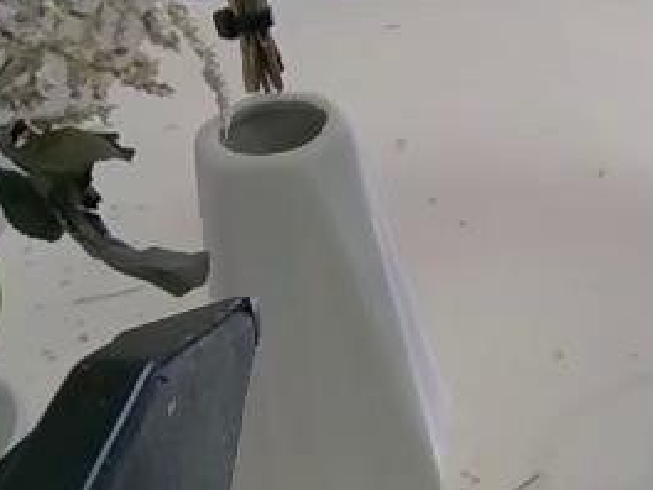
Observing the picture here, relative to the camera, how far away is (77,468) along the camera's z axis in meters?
0.071

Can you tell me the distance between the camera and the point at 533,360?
0.391 m

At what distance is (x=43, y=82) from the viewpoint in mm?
200

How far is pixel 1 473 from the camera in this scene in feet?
0.235

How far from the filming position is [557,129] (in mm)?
547

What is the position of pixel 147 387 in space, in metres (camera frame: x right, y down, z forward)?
(-0.014, 0.011, 0.079)

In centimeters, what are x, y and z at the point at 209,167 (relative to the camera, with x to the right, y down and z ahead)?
(-3.1, -2.1, 27.3)

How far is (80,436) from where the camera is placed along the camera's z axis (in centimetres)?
7.4

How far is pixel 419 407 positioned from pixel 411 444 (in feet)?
0.043

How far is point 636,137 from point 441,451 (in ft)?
0.840

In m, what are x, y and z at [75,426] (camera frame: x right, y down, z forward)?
(-0.018, 0.013, 0.075)

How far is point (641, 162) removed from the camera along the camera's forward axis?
0.504 m

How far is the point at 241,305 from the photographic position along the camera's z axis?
10.5 cm

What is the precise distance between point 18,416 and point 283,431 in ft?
0.367

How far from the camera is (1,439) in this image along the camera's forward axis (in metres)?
0.220
